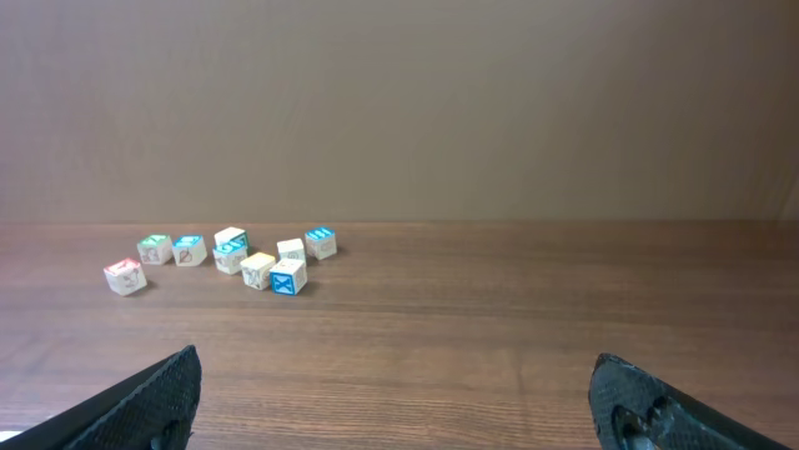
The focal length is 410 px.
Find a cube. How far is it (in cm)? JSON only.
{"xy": [126, 279], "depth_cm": 47.3}
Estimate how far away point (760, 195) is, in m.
0.60
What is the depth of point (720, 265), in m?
0.49
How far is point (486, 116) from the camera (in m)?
0.57
